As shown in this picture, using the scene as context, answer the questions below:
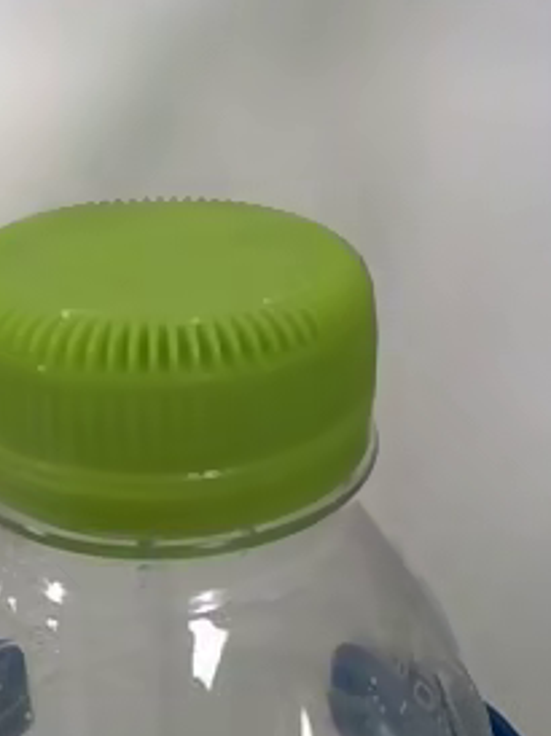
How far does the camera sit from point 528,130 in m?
0.617

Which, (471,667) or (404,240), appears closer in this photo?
(471,667)

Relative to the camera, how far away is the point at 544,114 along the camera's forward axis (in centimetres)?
63.0

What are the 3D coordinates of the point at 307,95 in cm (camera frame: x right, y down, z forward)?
(1.8, -16.1, 62.4)

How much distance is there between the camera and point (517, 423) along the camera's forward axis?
0.451 metres

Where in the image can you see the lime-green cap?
(154, 355)

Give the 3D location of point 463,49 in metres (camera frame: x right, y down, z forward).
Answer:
(0.118, -0.202, 0.678)

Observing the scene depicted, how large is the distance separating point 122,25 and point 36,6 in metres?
0.061

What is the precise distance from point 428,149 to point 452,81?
78mm

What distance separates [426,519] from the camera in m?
0.411

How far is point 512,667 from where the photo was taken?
0.370 metres

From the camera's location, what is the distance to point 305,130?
596mm

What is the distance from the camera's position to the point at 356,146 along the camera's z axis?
23.19 inches

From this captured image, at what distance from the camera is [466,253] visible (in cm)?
53.1

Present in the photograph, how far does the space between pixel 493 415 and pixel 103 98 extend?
301 mm

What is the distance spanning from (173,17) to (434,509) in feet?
1.334
